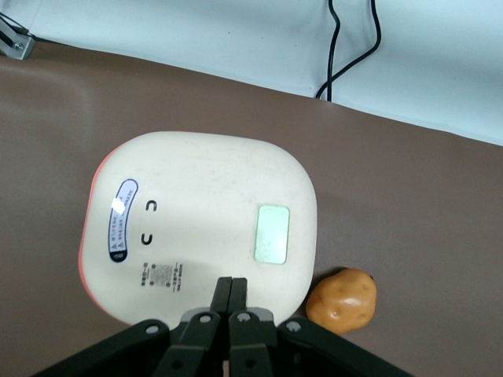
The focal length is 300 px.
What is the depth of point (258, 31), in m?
0.444
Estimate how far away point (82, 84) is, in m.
0.413
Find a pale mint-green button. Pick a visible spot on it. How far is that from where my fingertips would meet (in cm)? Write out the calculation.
Where the fingertips would meet: at (236, 293), depth ≈ 15.5 cm
Pale mint-green button: at (273, 219), depth ≈ 24.4 cm
Forward = object depth − fingertip depth = 24.4 − 15.5 = 8.9 cm
Right of the fingertips ≈ 2.4 cm
Down from the fingertips ≈ -2.9 cm
Total distance = √(forward² + right² + down²) = √(8.9² + 2.4² + (-2.9)²) = 9.7 cm
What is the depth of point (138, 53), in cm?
43.5
